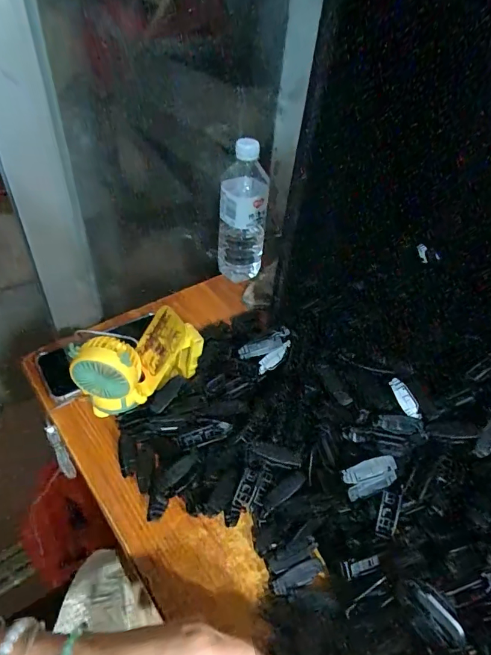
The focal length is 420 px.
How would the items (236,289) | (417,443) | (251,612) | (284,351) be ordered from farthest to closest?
(236,289)
(284,351)
(417,443)
(251,612)

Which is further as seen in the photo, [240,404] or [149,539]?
[240,404]

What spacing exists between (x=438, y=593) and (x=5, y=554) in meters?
0.83

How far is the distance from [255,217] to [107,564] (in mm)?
471

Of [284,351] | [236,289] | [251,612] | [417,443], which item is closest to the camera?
[251,612]

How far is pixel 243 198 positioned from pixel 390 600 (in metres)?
0.49

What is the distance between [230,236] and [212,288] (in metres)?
0.08

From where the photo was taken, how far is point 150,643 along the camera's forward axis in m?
0.27

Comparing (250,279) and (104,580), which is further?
(250,279)

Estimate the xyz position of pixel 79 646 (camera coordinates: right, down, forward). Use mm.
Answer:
(-109, 210, 275)

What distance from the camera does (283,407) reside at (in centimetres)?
42.8

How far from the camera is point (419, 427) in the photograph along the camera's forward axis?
0.42 meters

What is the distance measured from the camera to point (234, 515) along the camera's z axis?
0.40 metres

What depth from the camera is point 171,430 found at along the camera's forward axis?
43.7 centimetres

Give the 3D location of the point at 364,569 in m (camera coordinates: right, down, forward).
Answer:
(0.102, 0.206, 0.356)

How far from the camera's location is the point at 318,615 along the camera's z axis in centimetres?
34.4

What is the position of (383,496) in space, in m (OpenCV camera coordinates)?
(0.126, 0.153, 0.379)

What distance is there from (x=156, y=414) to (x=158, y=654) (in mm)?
221

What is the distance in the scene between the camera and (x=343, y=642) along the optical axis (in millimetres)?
329

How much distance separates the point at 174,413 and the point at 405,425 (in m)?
0.24

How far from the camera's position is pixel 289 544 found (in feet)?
1.23

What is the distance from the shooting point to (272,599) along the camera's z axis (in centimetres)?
35.7

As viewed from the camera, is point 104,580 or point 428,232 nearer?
point 104,580
